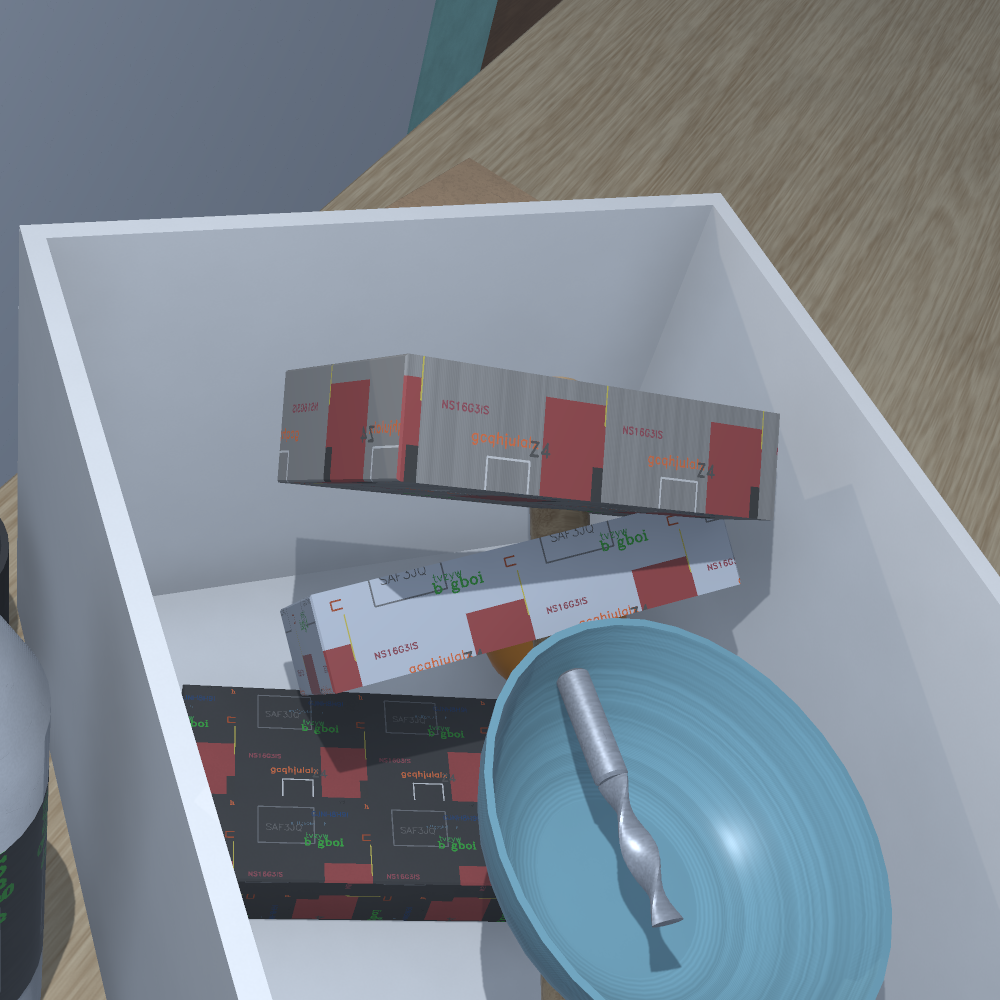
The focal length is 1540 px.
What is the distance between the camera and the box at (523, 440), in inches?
roughly 20.7 inches
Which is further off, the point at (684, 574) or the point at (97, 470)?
the point at (684, 574)
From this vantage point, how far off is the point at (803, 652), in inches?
roughly 25.6 inches
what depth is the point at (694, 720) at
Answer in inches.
roughly 23.4 inches
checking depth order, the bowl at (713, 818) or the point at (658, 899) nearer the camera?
the point at (658, 899)
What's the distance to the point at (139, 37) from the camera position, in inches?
roughly 50.2 inches
